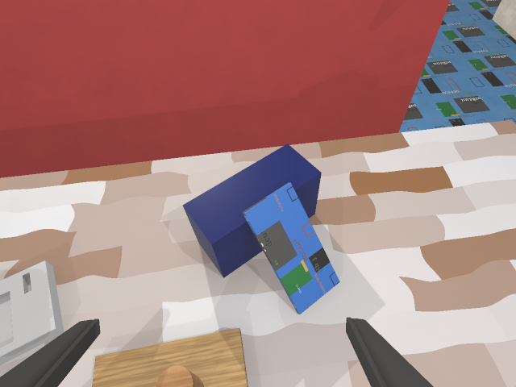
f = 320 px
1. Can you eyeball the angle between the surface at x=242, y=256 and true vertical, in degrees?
about 0°
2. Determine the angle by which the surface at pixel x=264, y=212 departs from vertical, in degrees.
about 44°
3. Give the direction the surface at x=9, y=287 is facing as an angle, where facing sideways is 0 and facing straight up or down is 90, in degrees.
about 89°
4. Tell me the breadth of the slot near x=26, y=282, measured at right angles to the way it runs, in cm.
about 0.6 cm
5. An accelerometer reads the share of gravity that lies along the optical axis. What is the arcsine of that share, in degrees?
about 53°
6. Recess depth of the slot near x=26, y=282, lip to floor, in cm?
about 0.7 cm
